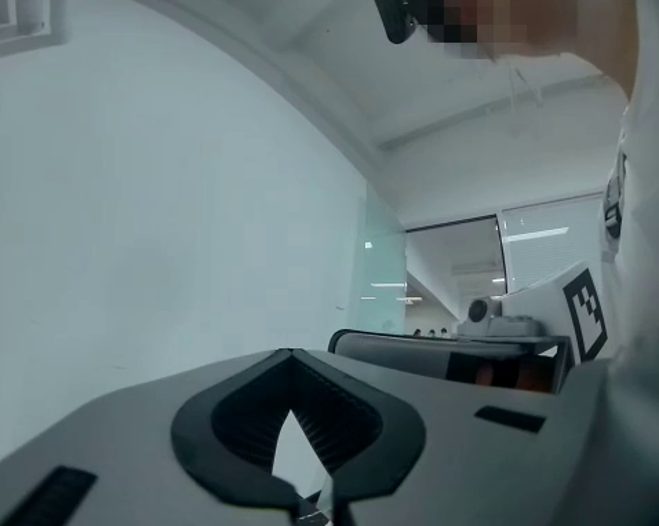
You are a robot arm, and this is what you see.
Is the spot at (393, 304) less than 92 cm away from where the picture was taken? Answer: no
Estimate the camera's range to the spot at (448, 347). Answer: Depth: 9.6 cm.
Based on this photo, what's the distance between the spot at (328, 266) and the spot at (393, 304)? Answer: Estimated: 81.0 cm.
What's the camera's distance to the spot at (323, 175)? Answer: Roughly 122.5 cm from the viewpoint.
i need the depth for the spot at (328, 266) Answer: Somewhere near 118.8 cm.
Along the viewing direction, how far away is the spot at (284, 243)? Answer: 94.9 cm or so.
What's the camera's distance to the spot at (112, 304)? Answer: I'd estimate 40.5 cm.
